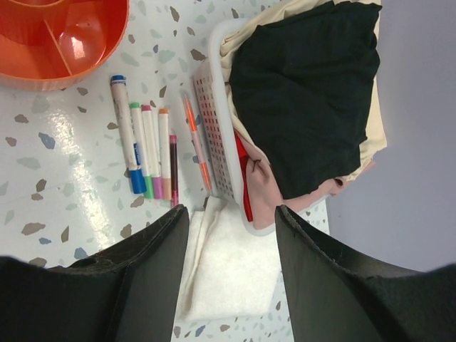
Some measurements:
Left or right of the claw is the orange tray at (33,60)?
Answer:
left
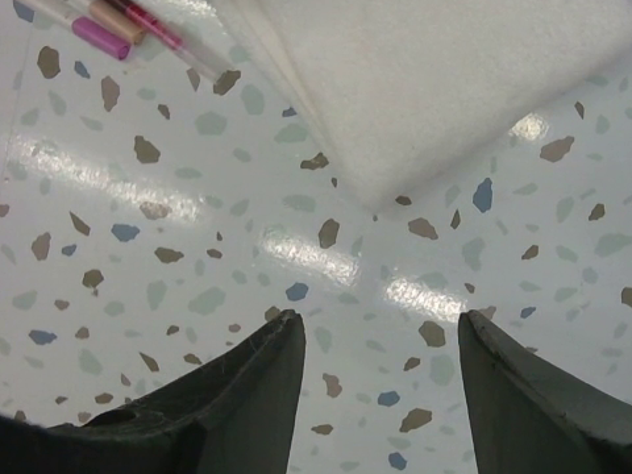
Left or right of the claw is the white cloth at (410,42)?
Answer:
right
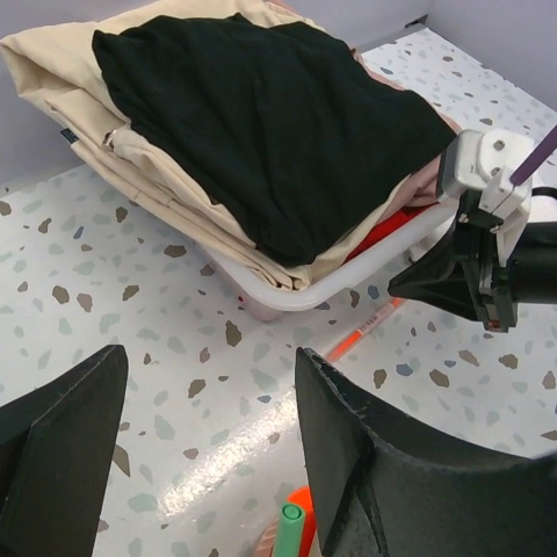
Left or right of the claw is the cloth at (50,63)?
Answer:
left
